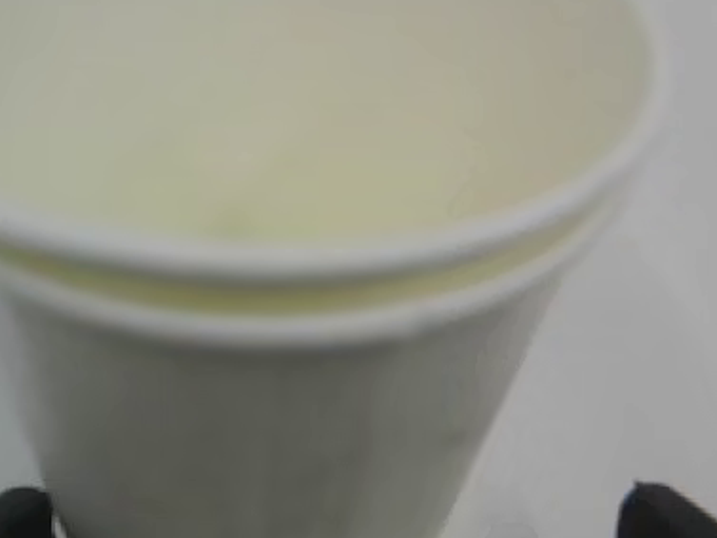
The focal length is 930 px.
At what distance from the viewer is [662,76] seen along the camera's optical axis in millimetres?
267

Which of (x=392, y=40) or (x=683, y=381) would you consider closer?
(x=392, y=40)

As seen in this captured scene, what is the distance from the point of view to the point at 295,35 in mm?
131

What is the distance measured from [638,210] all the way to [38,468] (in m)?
0.15

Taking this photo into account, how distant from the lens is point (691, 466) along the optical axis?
169 millimetres

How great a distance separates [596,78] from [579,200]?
0.06 m

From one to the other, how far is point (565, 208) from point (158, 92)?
0.364 feet

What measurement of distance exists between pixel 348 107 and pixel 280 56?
12 millimetres

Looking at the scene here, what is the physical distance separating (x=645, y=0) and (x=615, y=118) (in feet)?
0.25

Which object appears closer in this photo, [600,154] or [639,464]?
[639,464]

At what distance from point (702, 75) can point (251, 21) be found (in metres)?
0.18

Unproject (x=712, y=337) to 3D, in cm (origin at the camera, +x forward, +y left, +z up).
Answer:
(19.4, -7.2, -1.4)

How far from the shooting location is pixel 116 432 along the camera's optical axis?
0.293 feet

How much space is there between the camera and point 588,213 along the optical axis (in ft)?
0.70

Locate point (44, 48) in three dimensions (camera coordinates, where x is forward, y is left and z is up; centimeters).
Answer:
(11.3, 3.8, 2.6)

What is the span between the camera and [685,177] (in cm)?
23.6

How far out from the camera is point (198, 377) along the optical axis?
0.267 ft

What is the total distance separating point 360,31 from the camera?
5.13 inches

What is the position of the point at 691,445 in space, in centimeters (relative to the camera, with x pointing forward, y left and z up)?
(17.2, -6.0, -3.2)

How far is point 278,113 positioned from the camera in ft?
0.45

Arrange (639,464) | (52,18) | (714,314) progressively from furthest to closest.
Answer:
(714,314) > (639,464) > (52,18)

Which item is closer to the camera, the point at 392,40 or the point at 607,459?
the point at 392,40

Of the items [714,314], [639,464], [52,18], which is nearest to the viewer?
[52,18]
